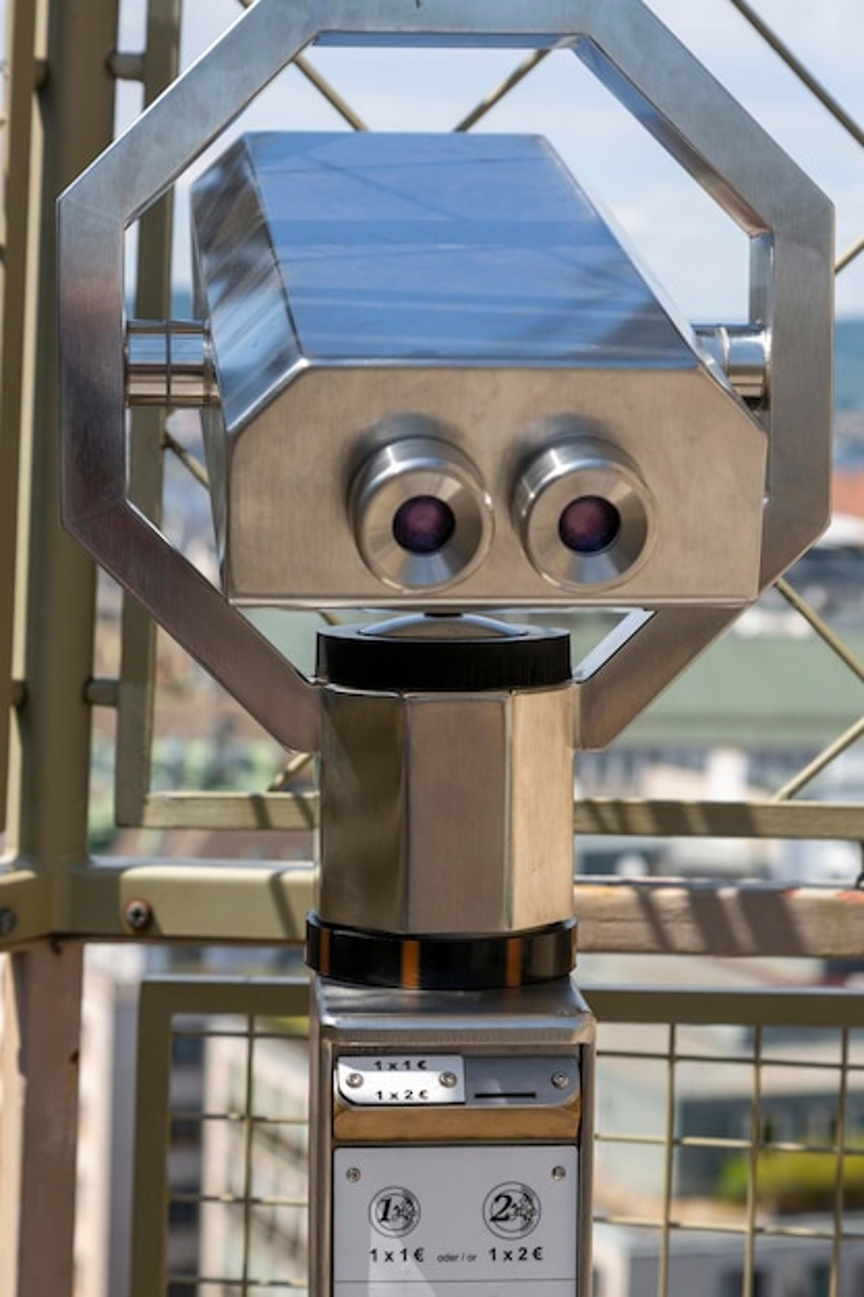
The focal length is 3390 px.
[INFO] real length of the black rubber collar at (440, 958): 0.5 ft.
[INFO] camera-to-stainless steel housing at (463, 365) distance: 6.1 ft.
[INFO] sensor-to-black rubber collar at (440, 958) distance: 6.7 ft.
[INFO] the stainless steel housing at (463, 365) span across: 1.2 ft.
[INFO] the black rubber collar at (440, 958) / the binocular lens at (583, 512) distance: 1.1 ft.
